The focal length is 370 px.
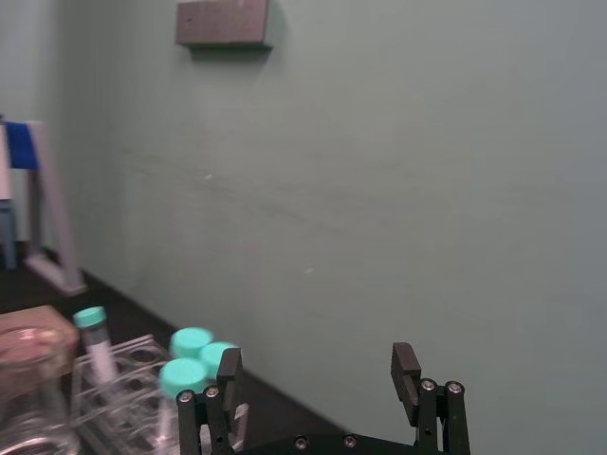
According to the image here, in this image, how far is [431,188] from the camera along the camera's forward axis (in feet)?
1.928

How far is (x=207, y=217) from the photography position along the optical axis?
808 mm

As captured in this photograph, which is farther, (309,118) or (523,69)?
(309,118)

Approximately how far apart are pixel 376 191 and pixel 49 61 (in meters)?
1.030

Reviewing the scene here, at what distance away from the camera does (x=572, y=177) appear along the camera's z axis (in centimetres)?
51.0

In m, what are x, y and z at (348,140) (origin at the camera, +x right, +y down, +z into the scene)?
(0.080, -0.152, 0.647)

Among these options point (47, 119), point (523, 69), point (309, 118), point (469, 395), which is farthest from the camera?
point (47, 119)

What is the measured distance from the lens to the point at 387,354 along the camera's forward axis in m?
0.631

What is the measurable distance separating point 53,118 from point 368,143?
0.926 metres

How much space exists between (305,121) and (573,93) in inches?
16.00

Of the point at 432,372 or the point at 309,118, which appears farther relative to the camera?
the point at 309,118

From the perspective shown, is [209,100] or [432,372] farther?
[209,100]

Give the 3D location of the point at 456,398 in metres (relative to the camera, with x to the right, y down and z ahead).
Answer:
(0.053, 0.059, 0.128)

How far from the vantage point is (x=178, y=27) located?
805 mm

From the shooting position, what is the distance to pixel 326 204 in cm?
67.3

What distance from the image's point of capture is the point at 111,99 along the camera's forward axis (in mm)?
937

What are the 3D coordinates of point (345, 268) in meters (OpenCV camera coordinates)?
(0.077, 0.072, 0.661)

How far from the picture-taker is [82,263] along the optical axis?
1.006 metres

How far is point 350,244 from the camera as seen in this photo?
25.77 inches

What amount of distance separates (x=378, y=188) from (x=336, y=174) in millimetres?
82

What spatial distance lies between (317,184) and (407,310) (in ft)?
0.880

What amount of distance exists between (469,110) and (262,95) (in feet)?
1.254

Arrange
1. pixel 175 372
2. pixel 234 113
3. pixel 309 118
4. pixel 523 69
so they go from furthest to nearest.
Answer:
pixel 234 113 > pixel 309 118 > pixel 523 69 > pixel 175 372
